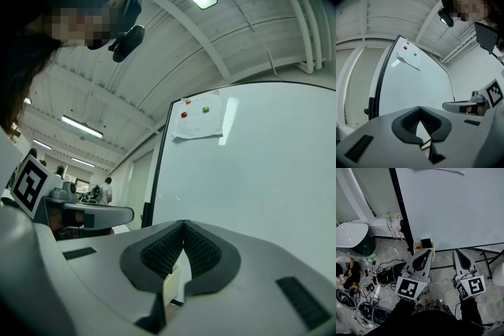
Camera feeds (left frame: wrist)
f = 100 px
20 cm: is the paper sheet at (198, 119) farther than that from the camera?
yes
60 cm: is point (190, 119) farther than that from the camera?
no
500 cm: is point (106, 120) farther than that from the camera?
no
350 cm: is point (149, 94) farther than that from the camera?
no
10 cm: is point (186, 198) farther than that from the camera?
yes
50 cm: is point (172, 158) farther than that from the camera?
no
